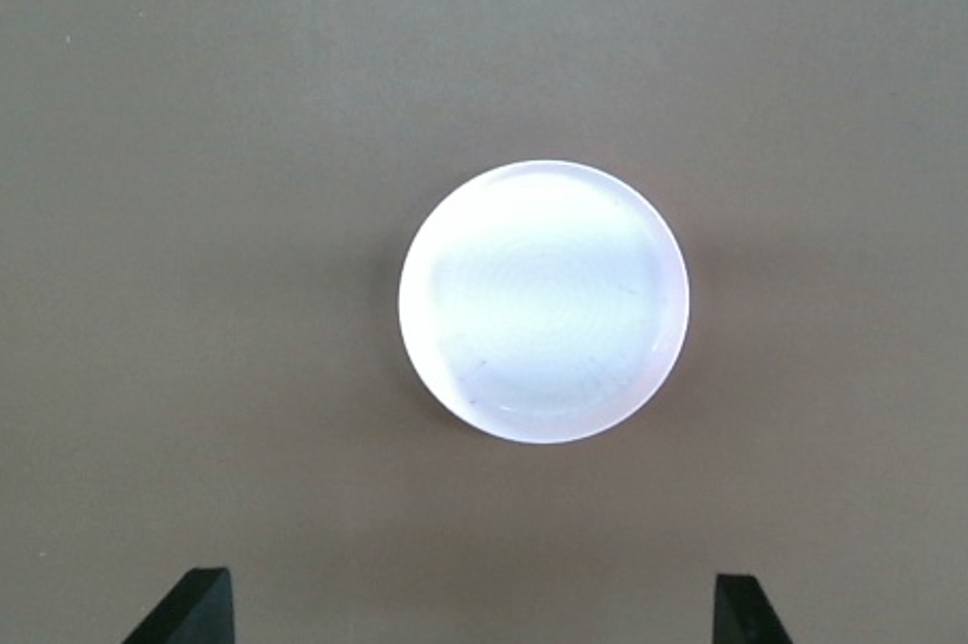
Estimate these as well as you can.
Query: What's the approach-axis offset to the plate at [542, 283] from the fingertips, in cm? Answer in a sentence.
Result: For the fingertips to be even with the plate at [542, 283], the arm must advance 37.6 centimetres.
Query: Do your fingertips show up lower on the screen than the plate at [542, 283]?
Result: Yes.
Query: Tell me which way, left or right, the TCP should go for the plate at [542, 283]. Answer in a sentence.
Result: To center on the plate at [542, 283], the arm must translate right.
